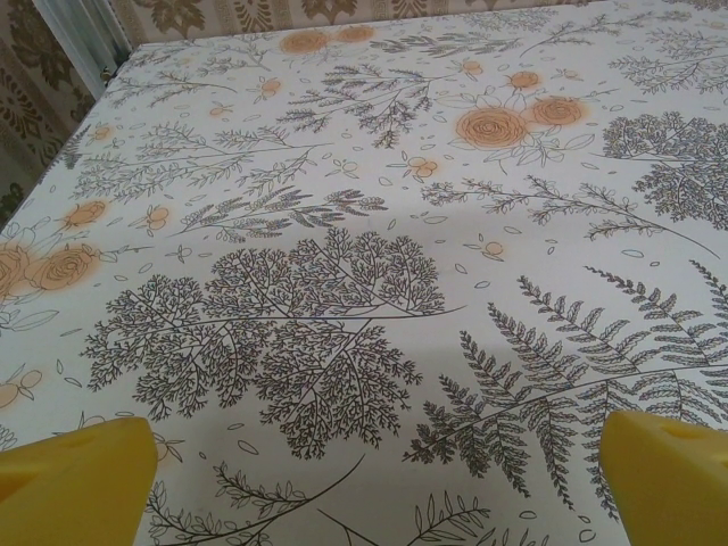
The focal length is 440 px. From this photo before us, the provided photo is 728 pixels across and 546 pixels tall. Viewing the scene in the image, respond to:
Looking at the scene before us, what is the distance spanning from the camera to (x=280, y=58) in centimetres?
33.8

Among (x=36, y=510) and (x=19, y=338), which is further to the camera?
(x=19, y=338)

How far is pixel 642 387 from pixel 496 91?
200 millimetres

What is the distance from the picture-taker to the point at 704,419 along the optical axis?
14.8cm

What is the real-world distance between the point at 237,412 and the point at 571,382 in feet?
0.406

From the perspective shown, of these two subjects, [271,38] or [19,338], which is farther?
[271,38]

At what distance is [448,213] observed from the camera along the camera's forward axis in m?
0.218

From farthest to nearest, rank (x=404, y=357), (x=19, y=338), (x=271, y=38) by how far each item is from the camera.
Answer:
(x=271, y=38) > (x=19, y=338) > (x=404, y=357)

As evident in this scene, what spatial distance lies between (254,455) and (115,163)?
0.214m

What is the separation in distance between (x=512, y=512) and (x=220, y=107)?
29.0 centimetres

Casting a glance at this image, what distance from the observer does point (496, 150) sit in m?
0.243

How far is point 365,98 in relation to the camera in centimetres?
29.0

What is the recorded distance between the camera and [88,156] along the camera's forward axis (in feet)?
0.928

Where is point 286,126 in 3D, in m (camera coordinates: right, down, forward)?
(-0.052, -0.093, 0.279)

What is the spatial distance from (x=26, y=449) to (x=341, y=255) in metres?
0.146

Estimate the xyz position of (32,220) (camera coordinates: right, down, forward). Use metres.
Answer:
(-0.190, -0.030, 0.249)

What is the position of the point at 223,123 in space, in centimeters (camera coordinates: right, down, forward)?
(-9.5, -9.9, 28.9)

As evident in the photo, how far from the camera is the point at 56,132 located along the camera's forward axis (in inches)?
14.83

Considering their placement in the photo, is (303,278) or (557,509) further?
(303,278)

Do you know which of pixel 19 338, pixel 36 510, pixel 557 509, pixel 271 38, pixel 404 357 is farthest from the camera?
pixel 271 38

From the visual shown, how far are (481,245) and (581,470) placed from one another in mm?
100

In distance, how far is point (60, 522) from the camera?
0.069m

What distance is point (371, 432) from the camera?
0.156m
